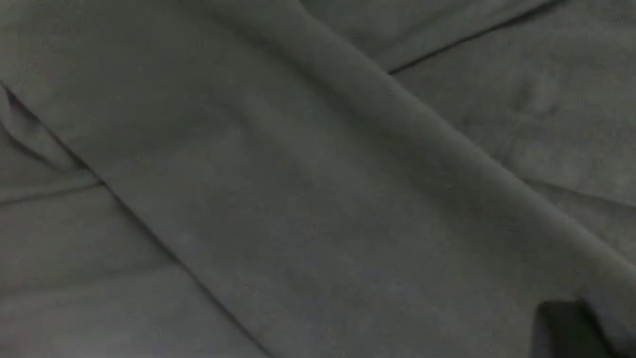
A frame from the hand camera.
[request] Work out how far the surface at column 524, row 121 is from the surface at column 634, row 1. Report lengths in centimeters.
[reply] around 8.3 cm
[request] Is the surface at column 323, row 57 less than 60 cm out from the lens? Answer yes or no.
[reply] yes
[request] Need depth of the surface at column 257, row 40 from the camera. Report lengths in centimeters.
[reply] around 43.9 cm
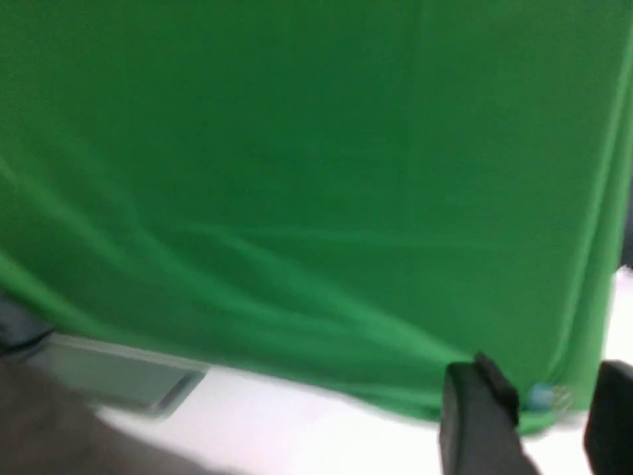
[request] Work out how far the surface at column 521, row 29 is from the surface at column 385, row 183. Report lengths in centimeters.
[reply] around 19.6 cm
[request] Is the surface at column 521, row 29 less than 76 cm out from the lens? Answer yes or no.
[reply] yes
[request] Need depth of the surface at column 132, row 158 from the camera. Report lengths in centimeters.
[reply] around 69.8 cm
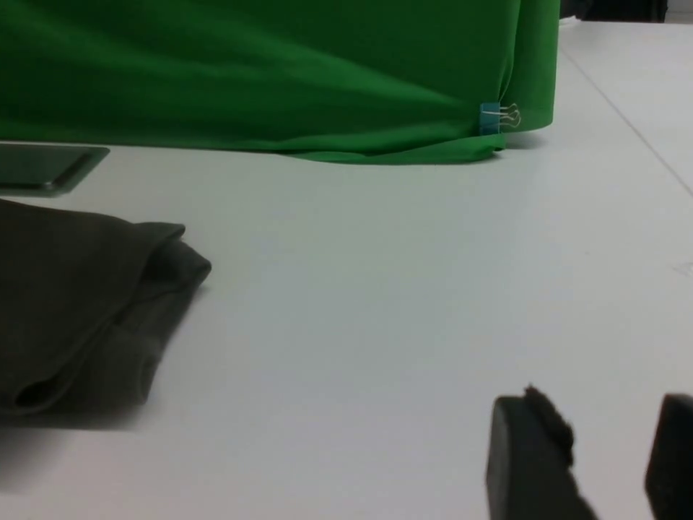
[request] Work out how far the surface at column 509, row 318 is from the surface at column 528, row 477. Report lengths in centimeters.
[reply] around 35.0 cm
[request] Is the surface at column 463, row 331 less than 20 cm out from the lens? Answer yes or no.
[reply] no
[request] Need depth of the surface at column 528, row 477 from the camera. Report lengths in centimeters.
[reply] around 8.3 cm
